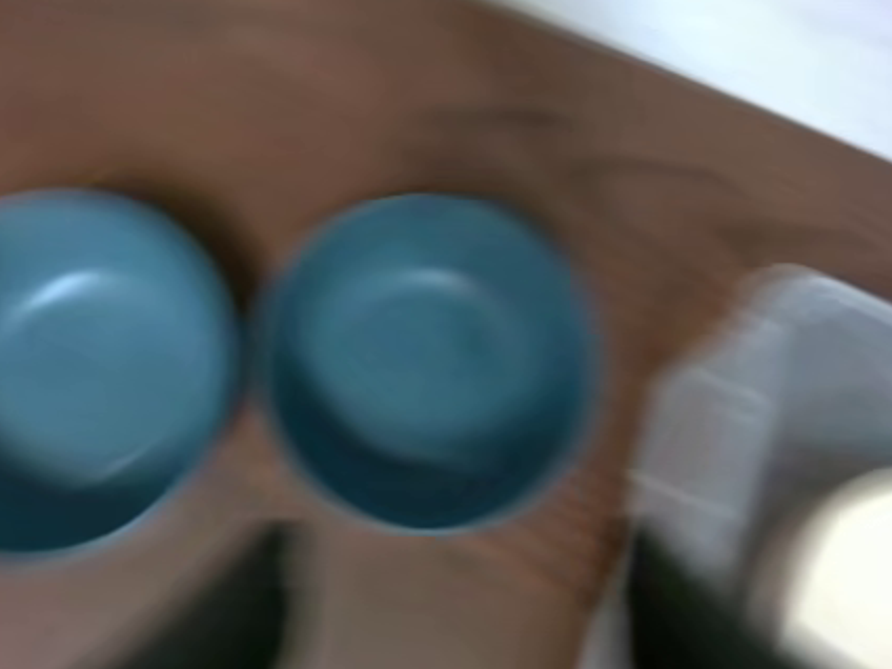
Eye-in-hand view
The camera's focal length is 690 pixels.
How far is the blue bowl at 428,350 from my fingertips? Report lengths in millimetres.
Roughly 307 mm.
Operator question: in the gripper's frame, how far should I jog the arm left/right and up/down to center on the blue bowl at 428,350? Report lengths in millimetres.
Left 7 mm / down 126 mm.
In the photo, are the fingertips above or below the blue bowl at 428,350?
Below.
